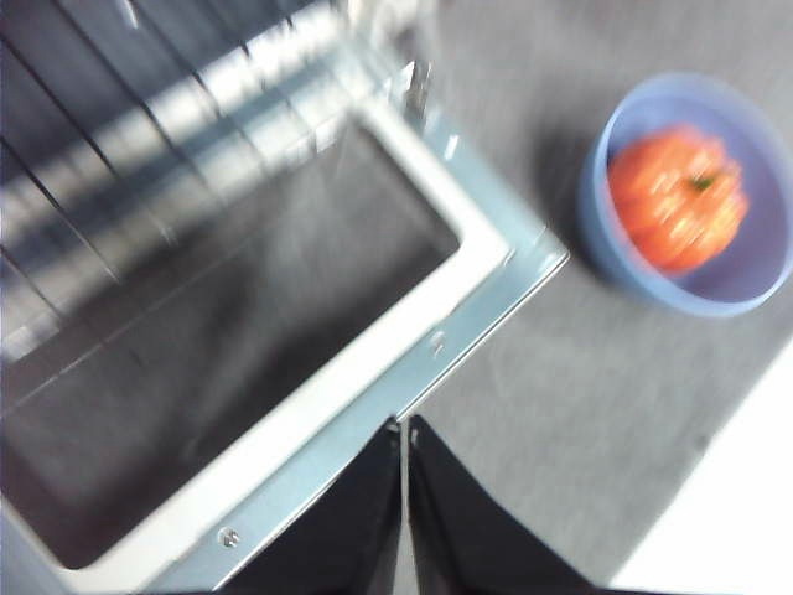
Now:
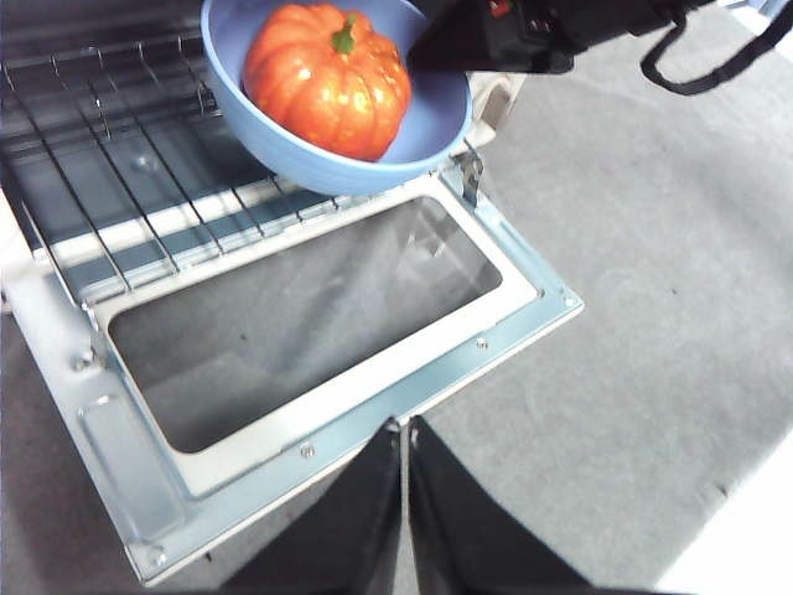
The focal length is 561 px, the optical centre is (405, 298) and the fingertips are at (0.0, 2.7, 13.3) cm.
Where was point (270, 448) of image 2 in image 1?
[184, 538]
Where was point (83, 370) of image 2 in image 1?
out of view
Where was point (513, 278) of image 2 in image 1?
[480, 230]
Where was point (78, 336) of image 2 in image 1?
out of view
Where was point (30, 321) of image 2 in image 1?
out of view
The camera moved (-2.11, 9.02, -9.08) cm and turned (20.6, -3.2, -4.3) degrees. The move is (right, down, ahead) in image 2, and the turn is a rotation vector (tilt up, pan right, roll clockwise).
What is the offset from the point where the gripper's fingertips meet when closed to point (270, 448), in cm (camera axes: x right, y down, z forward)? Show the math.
Match in image 1: (184, 538)
Lens distortion: small
Without the rotation = (184, 538) rotated by (-20.6, 3.2, 4.3) degrees = (138, 801)
Disparity in y = 801 - 448 = 353 px
Pixels from centre = 801 - 298 = 503 px
Depth = (focal length * move down - pixels from centre * move ahead) / disparity = (561 * 9.02 - 503 * (-9.08)) / 353 = (5060.22 - (-4567.24)) / 353 = 9627.46 / 353 = 27.3 cm
Right of the camera = (x - centre x) * depth / focal length = (270 - 405) * 27.3 / 561 = -6.6 cm
Down from the camera = (y - centre y) * depth / focal length = (448 - 298) * 27.3 / 561 = 7.3 cm
From the fingertips = (right, down, depth) - fingertips = (-6.6, 7.3, 27.3) - (0.0, 2.7, 13.3) = (-6.6, 4.6, 14.0) cm
Between the fingers? no
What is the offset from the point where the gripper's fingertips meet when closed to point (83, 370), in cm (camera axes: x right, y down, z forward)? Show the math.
Match in image 1: out of view, so can't triangulate
Estimated depth ~ 27.3 cm
Right of the camera ~ -15.5 cm
Down from the camera ~ 3.5 cm
From the fingertips = (right, down, depth) - fingertips = (-15.5, 3.5, 27.3) - (0.0, 2.7, 13.3) = (-15.5, 0.8, 14.0) cm
Between the fingers? no
